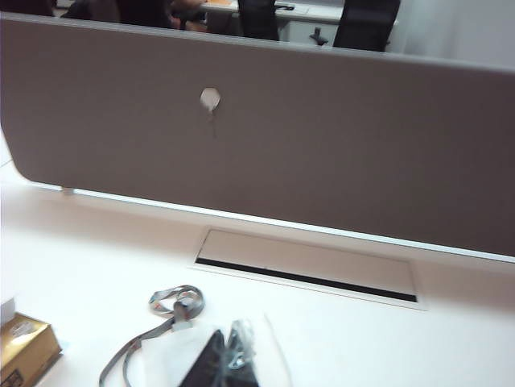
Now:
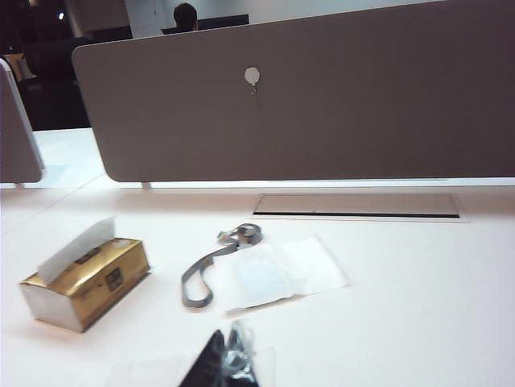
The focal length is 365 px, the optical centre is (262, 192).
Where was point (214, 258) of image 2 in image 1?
[143, 341]
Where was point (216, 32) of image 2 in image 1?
[173, 37]
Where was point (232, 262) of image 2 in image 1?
[165, 350]
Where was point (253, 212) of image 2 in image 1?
[197, 258]
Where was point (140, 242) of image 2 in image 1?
[48, 326]
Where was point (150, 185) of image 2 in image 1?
[73, 190]
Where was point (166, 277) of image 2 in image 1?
[81, 365]
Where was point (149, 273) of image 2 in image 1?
[60, 355]
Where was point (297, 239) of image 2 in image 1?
[243, 314]
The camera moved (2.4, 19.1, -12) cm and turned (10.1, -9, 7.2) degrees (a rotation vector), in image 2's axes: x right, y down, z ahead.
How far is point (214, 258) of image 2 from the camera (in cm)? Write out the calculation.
In image 1: (143, 341)
Lens distortion: small
With the camera's turn undone = (143, 341) rotated by (-10.1, 9, -7.2) degrees = (220, 427)
Parallax in y = 427 - 258 = 169 px
Pixels from centre = 427 - 192 = 235 px
Depth = (focal length · move down - pixels from centre · move ahead) / parallax = (365 · 19.1 - 235 · (-12)) / 169 = (6971.5 - (-2820)) / 169 = 9791.5 / 169 = 57.9 cm
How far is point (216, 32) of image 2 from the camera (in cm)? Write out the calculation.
In image 1: (173, 37)
Lens distortion: small
With the camera's turn undone = (173, 37) rotated by (-10.1, 9, -7.2) degrees = (222, 119)
Parallax in y = 119 - 32 = 87 px
Pixels from centre = 119 - 192 = -73 px
Depth = (focal length · move down - pixels from centre · move ahead) / parallax = (365 · 19.1 - (-73) · (-12)) / 87 = (6971.5 - 876) / 87 = 6095.5 / 87 = 70.1 cm
